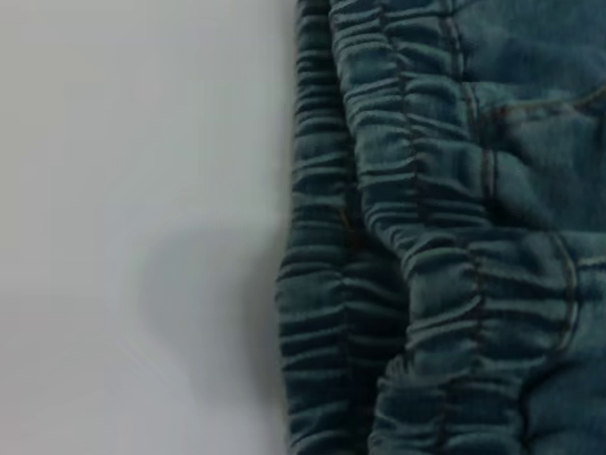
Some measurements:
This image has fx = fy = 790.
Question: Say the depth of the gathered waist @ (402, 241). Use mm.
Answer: 224 mm

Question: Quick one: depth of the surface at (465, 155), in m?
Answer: 0.241 m

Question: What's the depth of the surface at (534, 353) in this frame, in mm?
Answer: 214 mm

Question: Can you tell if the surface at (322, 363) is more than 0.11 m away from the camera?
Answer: yes

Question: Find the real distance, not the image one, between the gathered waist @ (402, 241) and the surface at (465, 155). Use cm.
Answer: 3.7 cm

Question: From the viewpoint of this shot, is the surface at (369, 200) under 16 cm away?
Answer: no

